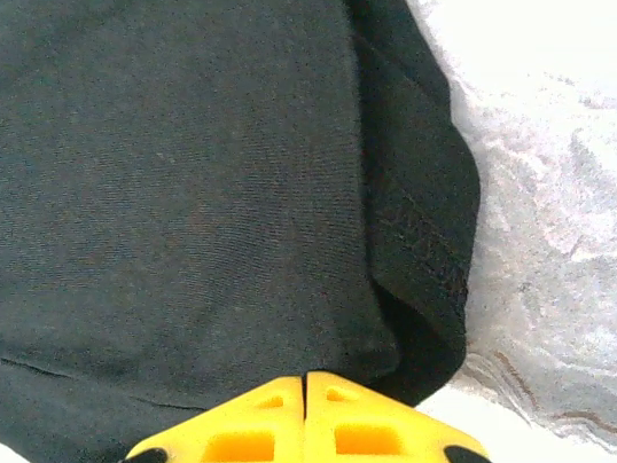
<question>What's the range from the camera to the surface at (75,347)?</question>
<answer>146 mm.</answer>
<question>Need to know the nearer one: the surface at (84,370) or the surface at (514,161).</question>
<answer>The surface at (514,161).</answer>
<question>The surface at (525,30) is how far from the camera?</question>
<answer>82 mm.</answer>
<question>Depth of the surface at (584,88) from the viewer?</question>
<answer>80 mm.</answer>
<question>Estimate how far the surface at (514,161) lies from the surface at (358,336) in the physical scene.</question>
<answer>49 mm.</answer>
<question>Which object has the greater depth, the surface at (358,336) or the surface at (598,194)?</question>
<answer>The surface at (358,336).</answer>
